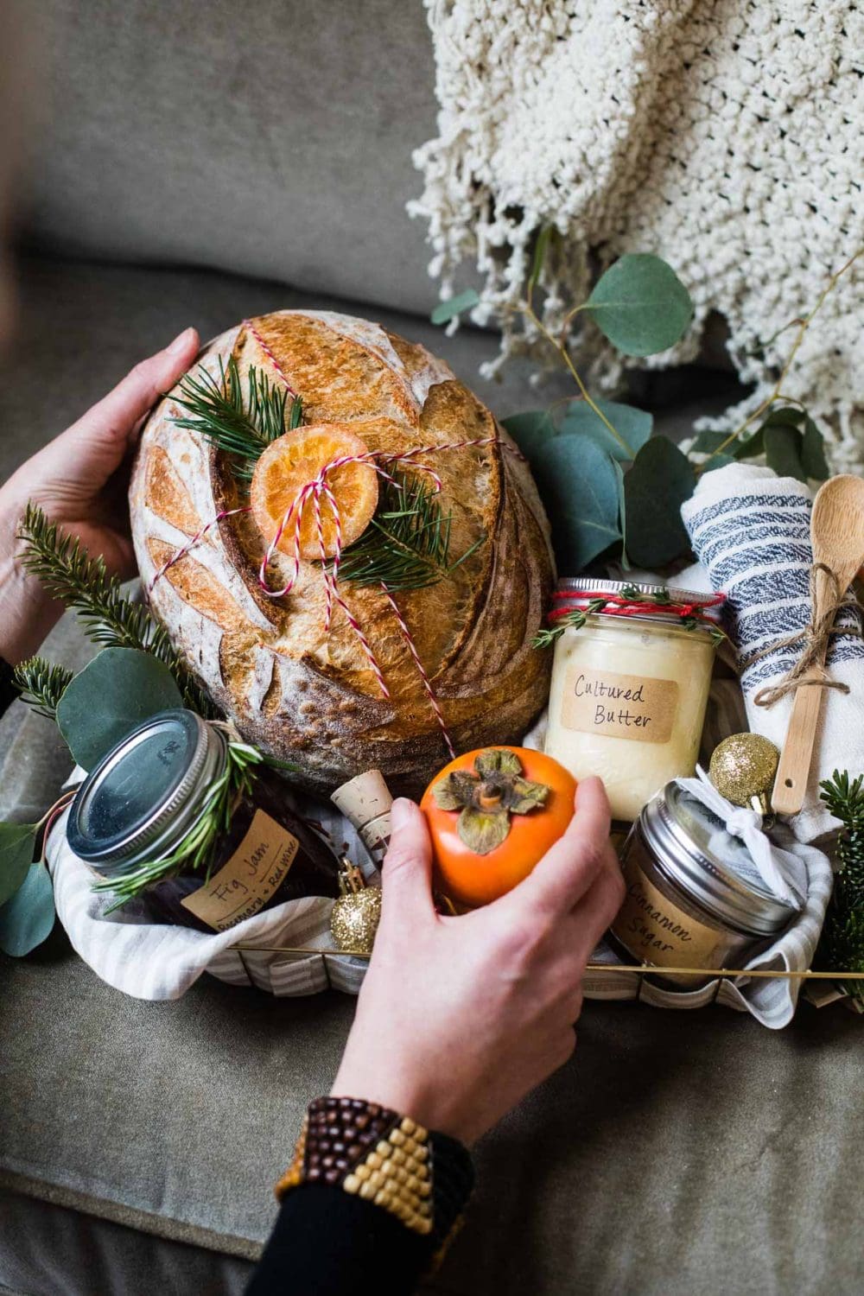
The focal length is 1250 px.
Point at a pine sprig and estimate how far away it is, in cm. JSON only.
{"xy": [101, 600], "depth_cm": 63.5}
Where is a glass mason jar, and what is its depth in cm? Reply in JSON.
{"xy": [173, 808], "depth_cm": 53.1}
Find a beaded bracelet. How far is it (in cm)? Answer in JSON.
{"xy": [385, 1164], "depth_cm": 48.8}
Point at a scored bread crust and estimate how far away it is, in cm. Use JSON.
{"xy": [289, 634], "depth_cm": 60.2}
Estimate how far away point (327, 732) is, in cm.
60.9
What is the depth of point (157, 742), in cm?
56.5
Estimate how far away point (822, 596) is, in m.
0.616
